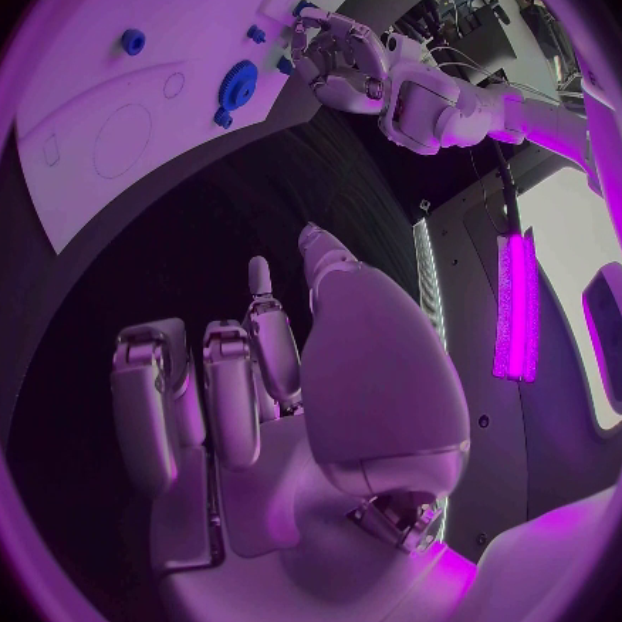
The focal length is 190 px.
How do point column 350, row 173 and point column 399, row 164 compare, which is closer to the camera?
point column 350, row 173

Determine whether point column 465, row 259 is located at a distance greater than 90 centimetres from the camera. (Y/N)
Y

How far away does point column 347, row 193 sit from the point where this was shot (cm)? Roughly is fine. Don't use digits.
one hundred forty-eight centimetres

